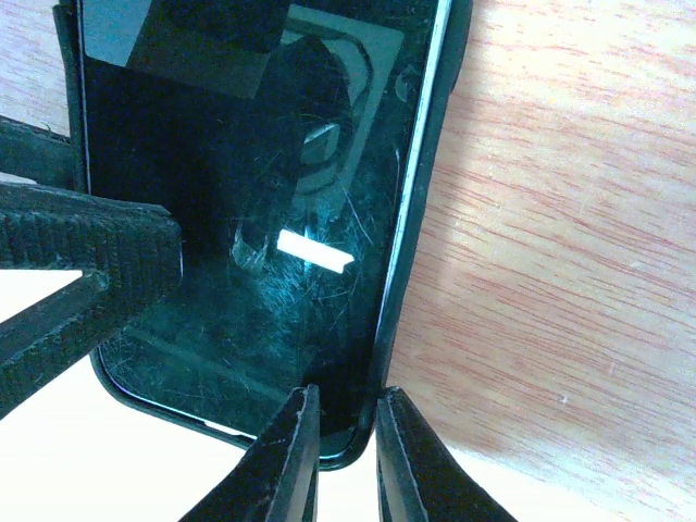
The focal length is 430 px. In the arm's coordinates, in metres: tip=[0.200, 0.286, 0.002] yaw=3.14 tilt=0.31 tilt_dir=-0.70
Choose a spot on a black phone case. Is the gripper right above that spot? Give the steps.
Black phone case: pixel (69, 40)
Where the gripper would land: (347, 409)
Gap right in the picture ≈ -0.056 m
Gap up in the picture ≈ 0.077 m
Picture right, in the arm's axes = (cos(yaw), sin(yaw)) = (cos(3.14), sin(3.14)) = (-1.000, 0.002)
Picture up, in the arm's axes = (-sin(yaw), cos(yaw)) = (-0.002, -1.000)
Move = gap right × picture right + gap up × picture up = -0.056 × (-1.000, 0.002) + 0.077 × (-0.002, -1.000) = (0.056, -0.077) m
Target = tip + move = (0.200, 0.286) + (0.056, -0.077) = (0.256, 0.209) m
Length of the move = √(0.056² + (-0.077)²) = 0.095 m
Lined up (within 0.02 m)? 0.095 ≥ 0.02, so no
